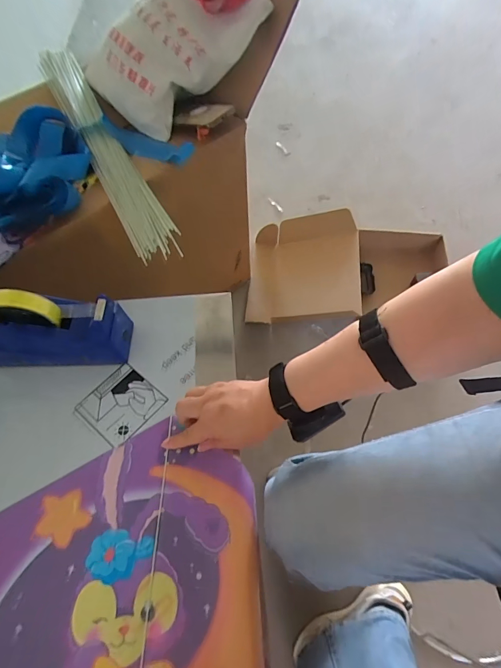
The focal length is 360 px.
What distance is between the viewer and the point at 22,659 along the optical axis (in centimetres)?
37.4

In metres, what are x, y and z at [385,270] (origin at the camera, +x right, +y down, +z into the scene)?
(0.430, -0.201, 1.157)

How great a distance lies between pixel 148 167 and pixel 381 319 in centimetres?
50.0

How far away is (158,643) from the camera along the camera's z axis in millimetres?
377

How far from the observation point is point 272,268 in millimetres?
1212

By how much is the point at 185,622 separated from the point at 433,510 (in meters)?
0.282

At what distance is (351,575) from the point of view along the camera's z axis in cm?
36.7

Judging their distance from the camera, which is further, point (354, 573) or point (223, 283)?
point (223, 283)

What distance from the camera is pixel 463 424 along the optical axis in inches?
15.75

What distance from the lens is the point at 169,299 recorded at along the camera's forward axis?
1.906 feet

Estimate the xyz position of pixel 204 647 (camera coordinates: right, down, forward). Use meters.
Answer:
(-0.047, 0.317, 0.369)

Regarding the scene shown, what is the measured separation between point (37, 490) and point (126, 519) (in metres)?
0.121

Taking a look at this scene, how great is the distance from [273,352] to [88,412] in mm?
676

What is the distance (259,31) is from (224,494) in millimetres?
745

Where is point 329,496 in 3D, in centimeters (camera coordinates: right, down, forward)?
(8.1, 16.6, 37.3)

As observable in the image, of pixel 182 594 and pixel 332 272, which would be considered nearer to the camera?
pixel 182 594

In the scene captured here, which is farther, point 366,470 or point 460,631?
point 460,631

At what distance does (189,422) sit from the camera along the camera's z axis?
0.466m

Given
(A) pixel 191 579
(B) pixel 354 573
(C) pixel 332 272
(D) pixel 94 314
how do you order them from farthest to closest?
(C) pixel 332 272, (D) pixel 94 314, (A) pixel 191 579, (B) pixel 354 573

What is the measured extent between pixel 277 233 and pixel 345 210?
217 mm

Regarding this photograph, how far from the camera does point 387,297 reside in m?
1.170

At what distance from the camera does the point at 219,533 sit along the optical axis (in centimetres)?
42.6

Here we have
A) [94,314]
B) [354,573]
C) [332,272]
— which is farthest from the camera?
[332,272]
